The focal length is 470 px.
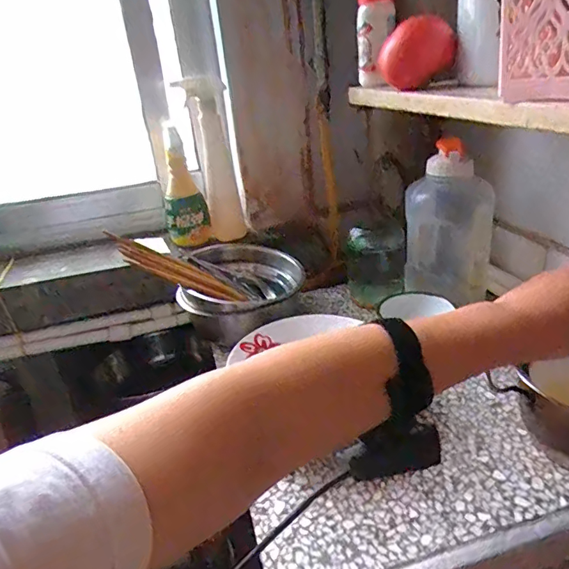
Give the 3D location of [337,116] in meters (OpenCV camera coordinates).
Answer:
(0.088, -0.282, 0.792)

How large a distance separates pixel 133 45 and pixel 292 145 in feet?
1.015

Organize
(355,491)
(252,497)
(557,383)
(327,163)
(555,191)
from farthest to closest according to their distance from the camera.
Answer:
1. (327,163)
2. (555,191)
3. (557,383)
4. (355,491)
5. (252,497)

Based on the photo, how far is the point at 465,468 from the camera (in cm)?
45.6

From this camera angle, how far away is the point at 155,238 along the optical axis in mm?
847

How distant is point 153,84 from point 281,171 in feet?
0.946

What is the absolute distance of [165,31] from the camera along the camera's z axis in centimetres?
80.0

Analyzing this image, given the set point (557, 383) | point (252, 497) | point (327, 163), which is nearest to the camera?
point (252, 497)

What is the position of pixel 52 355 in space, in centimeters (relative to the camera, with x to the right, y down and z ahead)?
(-38.5, 11.7, 78.7)

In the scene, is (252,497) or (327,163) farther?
(327,163)

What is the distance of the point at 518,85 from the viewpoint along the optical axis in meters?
0.323

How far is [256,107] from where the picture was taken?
80.6 centimetres

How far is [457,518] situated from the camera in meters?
0.412

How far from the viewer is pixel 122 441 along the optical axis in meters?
0.219

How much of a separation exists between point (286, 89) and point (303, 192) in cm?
17.7

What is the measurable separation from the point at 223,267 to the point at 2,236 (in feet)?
1.228

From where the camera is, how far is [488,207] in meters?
0.661

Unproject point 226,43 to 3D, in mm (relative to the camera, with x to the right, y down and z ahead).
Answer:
(-89, -372, 730)

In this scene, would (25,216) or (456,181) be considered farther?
(25,216)

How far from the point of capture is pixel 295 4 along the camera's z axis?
0.733 meters

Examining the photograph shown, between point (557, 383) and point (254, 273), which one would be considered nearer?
point (557, 383)

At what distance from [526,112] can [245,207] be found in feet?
1.910

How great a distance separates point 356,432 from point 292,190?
622 millimetres
